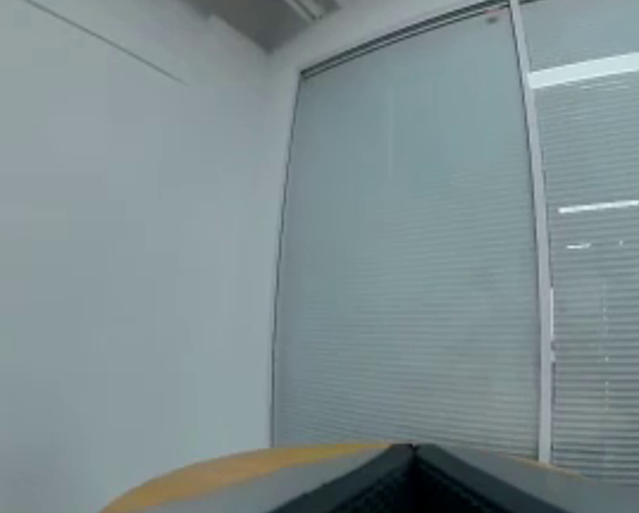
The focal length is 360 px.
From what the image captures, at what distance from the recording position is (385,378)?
119.7cm

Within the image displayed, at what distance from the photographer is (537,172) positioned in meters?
0.980

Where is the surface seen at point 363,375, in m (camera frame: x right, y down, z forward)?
(0.149, 0.432, 1.256)

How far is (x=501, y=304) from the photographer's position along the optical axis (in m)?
0.989

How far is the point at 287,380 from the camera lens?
149.0cm

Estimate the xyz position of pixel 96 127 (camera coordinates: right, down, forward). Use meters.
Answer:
(-0.908, -0.509, 1.367)

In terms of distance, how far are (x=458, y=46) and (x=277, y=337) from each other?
1.458 m

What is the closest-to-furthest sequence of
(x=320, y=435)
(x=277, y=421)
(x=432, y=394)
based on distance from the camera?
(x=432, y=394)
(x=320, y=435)
(x=277, y=421)

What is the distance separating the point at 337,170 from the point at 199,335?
93.5 centimetres

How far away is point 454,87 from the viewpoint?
126.8 centimetres

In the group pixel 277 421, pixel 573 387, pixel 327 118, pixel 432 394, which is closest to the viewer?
pixel 573 387

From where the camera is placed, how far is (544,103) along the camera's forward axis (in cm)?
101.1

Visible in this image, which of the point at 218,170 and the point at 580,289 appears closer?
the point at 580,289

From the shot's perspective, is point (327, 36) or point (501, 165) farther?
point (327, 36)

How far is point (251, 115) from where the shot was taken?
78.29 inches

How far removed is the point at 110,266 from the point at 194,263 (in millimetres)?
365

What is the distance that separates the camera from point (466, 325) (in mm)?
1049

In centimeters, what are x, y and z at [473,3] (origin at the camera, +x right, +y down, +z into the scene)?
(59.8, -110.1, 126.7)

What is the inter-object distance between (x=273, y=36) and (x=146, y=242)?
155.2 cm

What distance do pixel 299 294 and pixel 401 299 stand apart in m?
0.491

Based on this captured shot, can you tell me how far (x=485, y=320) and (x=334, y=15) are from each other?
72.41 inches

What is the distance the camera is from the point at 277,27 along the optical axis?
7.169 feet
